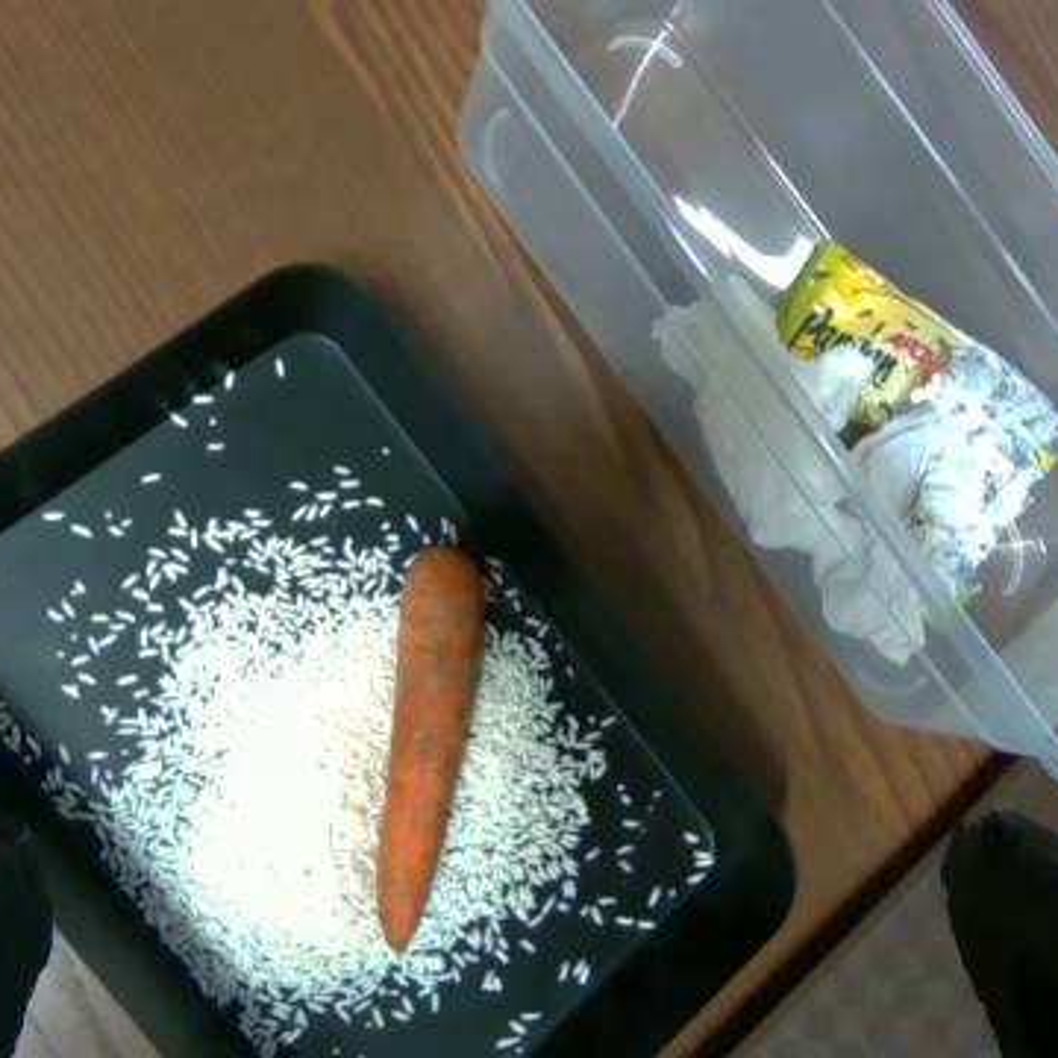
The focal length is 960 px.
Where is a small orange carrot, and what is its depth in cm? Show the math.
Pixel: (442, 601)
Opposite edges: (413, 934), (448, 548)
Apparent span = √((448 − 413)² + (934 − 548)²) = 388 px
Physical span ≈ 12.7 cm
Distance from the camera = focal length × physical span / apparent span = 960 × 12.7 / 388 = 31.4 cm
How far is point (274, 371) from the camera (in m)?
0.330
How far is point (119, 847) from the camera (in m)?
0.304
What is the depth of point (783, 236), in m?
0.385
